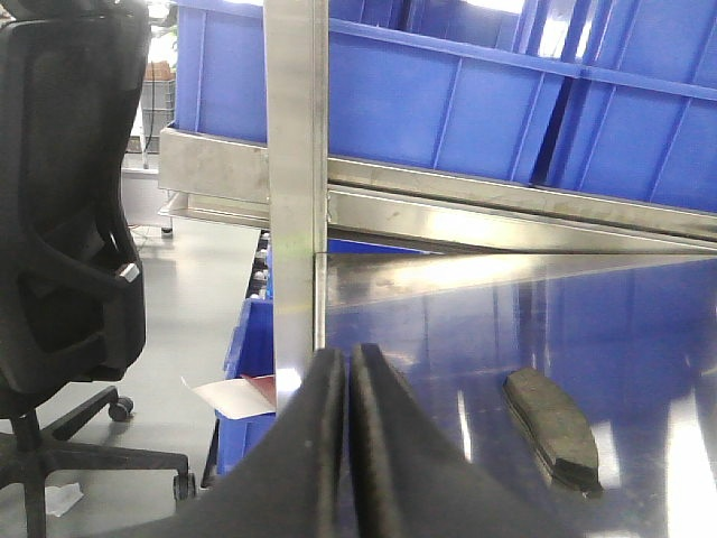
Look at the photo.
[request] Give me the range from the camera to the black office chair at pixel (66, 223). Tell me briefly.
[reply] I'd estimate 976 mm.
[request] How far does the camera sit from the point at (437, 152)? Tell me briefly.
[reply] Roughly 679 mm from the viewpoint.
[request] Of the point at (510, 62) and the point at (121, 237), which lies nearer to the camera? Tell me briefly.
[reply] The point at (510, 62) is nearer.
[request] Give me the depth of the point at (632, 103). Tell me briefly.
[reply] I'd estimate 668 mm.
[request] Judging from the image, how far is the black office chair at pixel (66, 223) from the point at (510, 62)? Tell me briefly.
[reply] It comes to 776 mm.
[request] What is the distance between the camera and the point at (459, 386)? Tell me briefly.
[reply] 407 mm from the camera.
